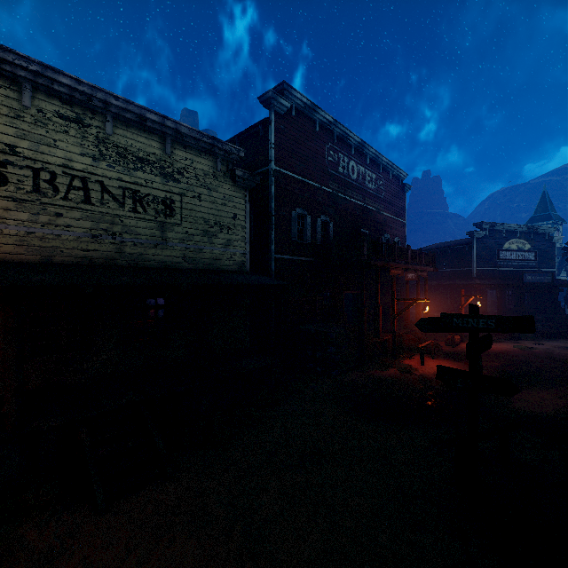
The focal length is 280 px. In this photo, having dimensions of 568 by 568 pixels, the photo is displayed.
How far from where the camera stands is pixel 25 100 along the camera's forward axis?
6.64 metres

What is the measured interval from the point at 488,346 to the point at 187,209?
9.09 metres

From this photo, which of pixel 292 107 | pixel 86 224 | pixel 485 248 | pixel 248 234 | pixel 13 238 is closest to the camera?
pixel 13 238

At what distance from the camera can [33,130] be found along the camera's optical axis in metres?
6.80

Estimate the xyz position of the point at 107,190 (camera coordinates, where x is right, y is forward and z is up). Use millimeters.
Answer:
(-4926, 7941, 2618)

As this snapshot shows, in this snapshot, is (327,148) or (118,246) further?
(327,148)

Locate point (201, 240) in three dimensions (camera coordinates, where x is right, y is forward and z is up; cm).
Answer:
(-291, 1006, 153)

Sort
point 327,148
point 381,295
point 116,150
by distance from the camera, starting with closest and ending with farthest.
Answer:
point 116,150 → point 327,148 → point 381,295

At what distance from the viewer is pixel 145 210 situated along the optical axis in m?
8.69

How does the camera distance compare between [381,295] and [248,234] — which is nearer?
[248,234]

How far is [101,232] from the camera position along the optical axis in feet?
25.7

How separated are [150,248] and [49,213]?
2517mm

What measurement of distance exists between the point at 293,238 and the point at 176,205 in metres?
5.92

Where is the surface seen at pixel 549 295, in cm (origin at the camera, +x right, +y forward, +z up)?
(2471, 2641, -111)

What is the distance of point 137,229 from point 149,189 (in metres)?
1.33

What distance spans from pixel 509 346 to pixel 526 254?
44.4 ft

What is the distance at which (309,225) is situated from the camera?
14.6 metres

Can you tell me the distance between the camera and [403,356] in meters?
14.1

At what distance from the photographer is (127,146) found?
27.3ft

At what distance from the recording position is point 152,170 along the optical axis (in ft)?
28.9

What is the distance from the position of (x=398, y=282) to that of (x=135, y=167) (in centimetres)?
2031

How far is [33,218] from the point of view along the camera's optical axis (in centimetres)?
680

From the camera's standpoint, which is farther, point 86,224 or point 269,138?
point 269,138
